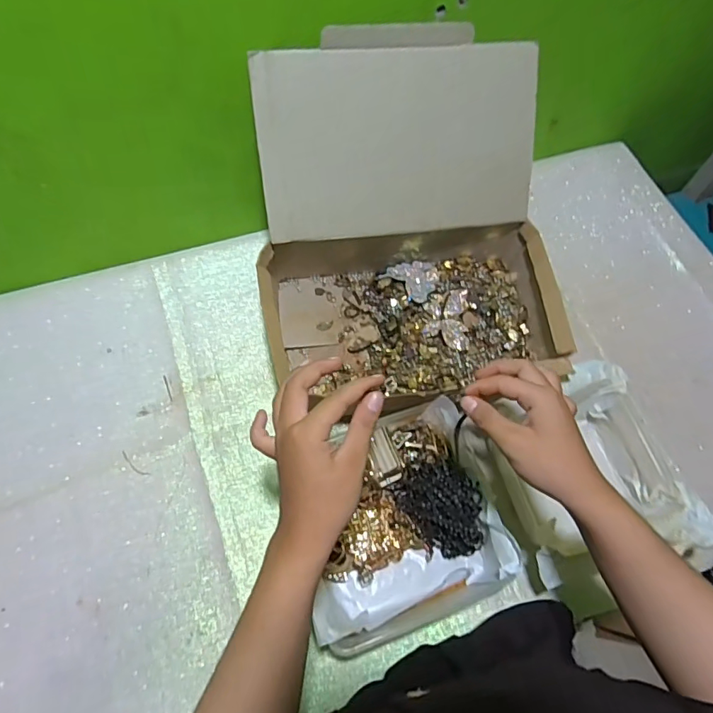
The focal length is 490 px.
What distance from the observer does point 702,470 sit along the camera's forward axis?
611 mm

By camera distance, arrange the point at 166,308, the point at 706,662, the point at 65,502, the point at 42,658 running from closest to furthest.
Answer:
the point at 706,662 → the point at 42,658 → the point at 65,502 → the point at 166,308

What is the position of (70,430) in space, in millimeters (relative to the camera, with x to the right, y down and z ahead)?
(-333, 87, 574)

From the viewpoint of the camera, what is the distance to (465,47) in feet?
1.686

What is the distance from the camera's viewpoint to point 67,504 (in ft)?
1.776

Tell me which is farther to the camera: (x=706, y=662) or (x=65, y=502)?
(x=65, y=502)

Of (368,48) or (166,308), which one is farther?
(166,308)

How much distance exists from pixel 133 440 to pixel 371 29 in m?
0.510

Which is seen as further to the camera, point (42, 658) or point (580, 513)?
point (42, 658)

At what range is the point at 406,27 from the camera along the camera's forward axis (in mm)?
483

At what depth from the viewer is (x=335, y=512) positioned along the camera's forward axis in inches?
13.00

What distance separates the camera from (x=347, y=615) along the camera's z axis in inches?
19.57

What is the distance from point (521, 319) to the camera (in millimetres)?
618

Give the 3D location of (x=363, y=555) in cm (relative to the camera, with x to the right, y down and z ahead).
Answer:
(0.7, 19.9, 48.7)

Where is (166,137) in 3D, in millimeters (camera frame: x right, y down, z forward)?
(-209, -241, 540)

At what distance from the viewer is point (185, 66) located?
481 millimetres

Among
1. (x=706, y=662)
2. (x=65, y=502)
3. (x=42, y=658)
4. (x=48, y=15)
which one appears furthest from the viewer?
(x=65, y=502)

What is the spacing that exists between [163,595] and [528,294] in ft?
1.779

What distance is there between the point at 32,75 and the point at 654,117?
869 millimetres

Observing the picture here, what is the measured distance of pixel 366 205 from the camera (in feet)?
1.886

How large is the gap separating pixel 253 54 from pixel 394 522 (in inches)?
19.65

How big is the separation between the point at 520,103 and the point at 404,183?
0.150 meters

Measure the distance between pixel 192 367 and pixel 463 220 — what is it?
0.380 metres
